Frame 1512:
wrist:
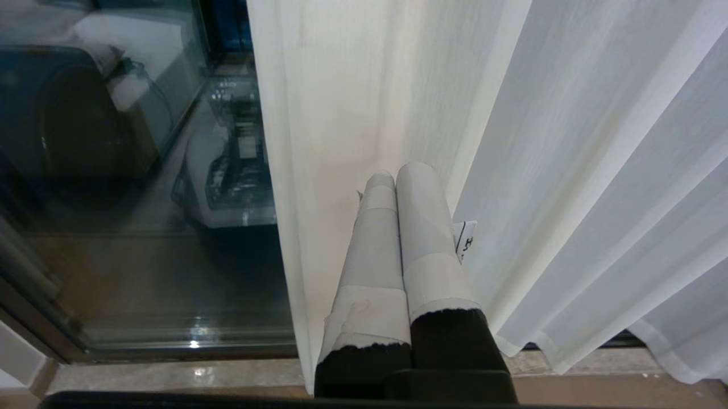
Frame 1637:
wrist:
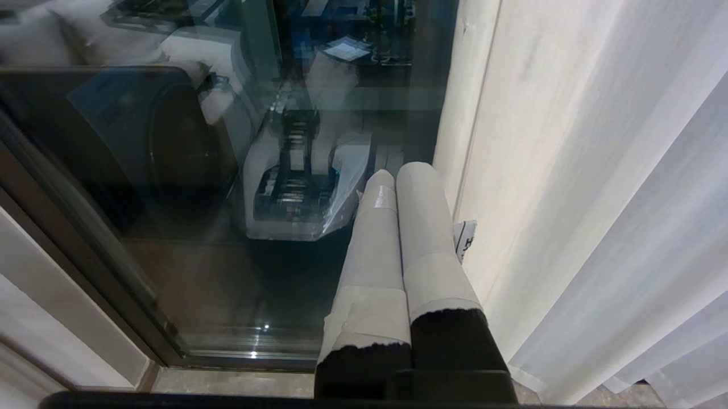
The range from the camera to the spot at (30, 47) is 19.2 in.
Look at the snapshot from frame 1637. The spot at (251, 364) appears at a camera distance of 40.5 in.
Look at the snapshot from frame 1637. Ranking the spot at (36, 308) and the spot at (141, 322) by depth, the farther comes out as the spot at (141, 322).
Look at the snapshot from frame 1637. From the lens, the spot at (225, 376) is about 40.7 in away.
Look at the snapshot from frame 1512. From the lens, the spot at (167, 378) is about 38.7 in away.
